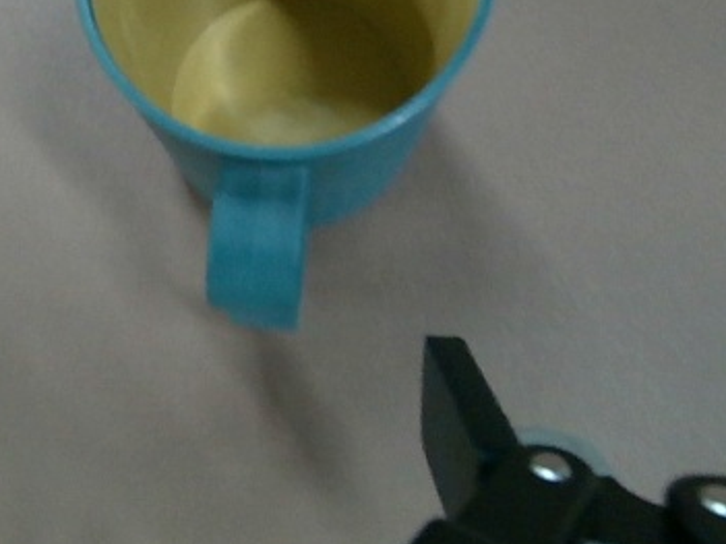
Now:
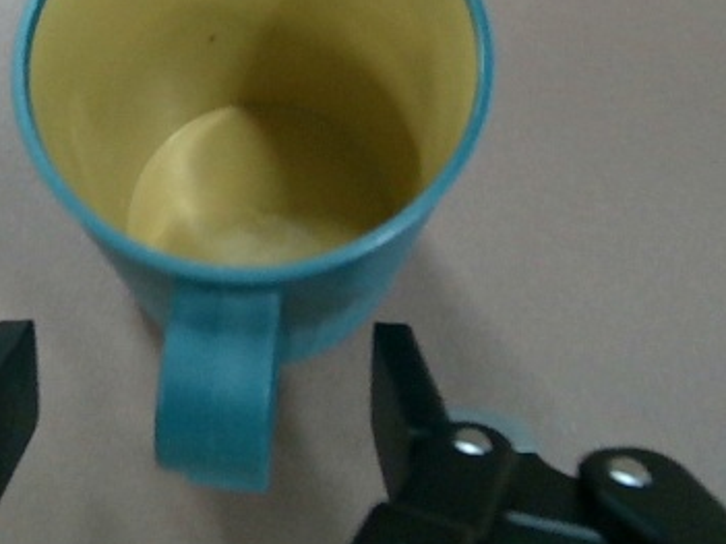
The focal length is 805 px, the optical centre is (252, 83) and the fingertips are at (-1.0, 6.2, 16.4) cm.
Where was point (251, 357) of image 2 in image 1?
[287, 215]
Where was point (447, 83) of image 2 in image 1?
out of view
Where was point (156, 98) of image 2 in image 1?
out of view
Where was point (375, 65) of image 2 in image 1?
out of view
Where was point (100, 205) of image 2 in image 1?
[149, 91]
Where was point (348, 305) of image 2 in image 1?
[369, 176]
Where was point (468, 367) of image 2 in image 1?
[474, 229]
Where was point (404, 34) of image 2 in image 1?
out of view
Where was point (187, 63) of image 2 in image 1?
out of view
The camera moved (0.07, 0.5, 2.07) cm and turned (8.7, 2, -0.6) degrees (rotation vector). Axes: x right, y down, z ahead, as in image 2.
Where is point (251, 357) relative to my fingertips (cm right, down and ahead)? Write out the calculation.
In image 1: (287, 215)
Lens distortion: small, but there's too little parallax to triangulate reliably
Estimated depth ≈ 11.9 cm
Right of the camera = (x - centre x) * depth / focal length = (251 - 252) * 11.9 / 805 = 0.0 cm
Down from the camera = (y - centre y) * depth / focal length = (357 - 83) * 11.9 / 805 = 4.1 cm
Offset = (right, down, depth) - fingertips = (0.0, 4.1, 11.9) - (-1.0, 6.2, 16.4) = (1.0, -2.1, -4.5) cm
If I closed now, would that point be between the fingertips? no
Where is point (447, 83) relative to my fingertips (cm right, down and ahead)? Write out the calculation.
In image 1: out of view, so can't triangulate
Estimated depth ≈ 15.7 cm
Right of the camera = (x - centre x) * depth / focal length = (447 - 252) * 15.7 / 805 = 3.8 cm
Down from the camera = (y - centre y) * depth / focal length = (83 - 83) * 15.7 / 805 = 0.0 cm
Offset = (right, down, depth) - fingertips = (3.8, 0.0, 15.7) - (-1.0, 6.2, 16.4) = (4.8, -6.2, -0.7) cm
If I closed now, would that point be between the fingertips? no
